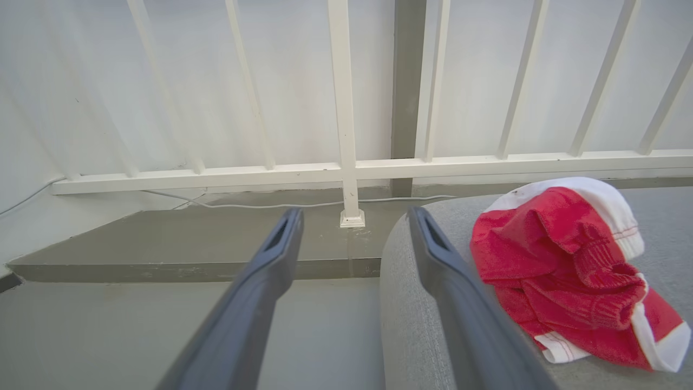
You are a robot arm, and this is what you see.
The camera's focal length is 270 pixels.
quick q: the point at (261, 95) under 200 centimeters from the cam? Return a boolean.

true

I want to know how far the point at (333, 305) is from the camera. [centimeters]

approx. 64.3 centimeters

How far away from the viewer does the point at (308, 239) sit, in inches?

approx. 29.0 inches

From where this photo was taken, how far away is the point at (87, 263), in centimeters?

approx. 71.6 centimeters

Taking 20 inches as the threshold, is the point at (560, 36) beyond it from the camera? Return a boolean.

true

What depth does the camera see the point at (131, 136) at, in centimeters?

approx. 89.3 centimeters

